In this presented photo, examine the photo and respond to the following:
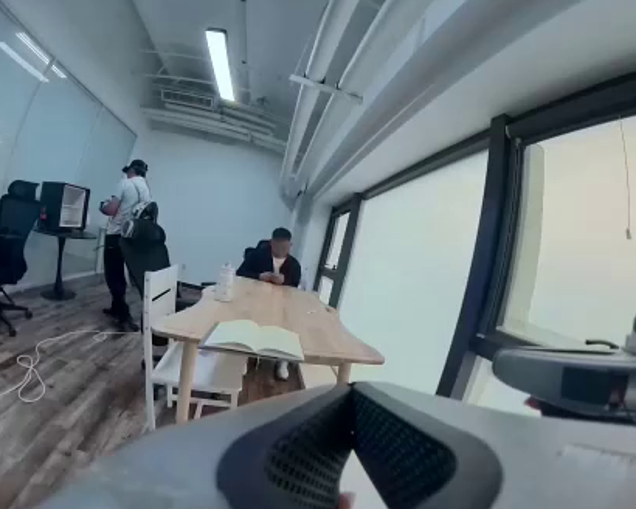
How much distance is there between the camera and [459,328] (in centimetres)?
72.0

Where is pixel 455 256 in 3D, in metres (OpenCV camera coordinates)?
(0.617, 0.008, 0.949)

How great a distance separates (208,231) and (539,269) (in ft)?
13.484

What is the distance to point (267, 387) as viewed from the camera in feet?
5.210

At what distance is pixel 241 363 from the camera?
1097 millimetres

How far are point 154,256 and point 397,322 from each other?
5.454 ft

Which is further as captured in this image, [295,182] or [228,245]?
[228,245]

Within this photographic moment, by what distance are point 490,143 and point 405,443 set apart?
41.57 inches

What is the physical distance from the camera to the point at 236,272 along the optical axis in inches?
81.35

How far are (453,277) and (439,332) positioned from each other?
0.860 feet

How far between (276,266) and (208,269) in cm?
222.1

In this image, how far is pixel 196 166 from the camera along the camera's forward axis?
12.072 feet

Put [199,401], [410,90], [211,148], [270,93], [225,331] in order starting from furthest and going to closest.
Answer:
[211,148] → [270,93] → [199,401] → [410,90] → [225,331]

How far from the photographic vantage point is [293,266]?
2.190m

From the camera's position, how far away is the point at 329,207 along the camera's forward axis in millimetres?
3152

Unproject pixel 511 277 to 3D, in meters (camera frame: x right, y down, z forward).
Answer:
(0.649, 0.074, 0.636)

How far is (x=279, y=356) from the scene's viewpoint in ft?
2.057

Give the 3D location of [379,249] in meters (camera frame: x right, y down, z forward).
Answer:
(0.465, -0.042, 1.735)

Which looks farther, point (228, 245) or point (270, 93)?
point (228, 245)

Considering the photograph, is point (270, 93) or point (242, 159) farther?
point (242, 159)

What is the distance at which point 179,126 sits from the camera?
3576 mm

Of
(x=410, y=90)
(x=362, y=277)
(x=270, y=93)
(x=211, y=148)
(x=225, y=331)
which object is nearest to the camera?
(x=225, y=331)

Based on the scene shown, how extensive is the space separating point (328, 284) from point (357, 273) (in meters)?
0.817
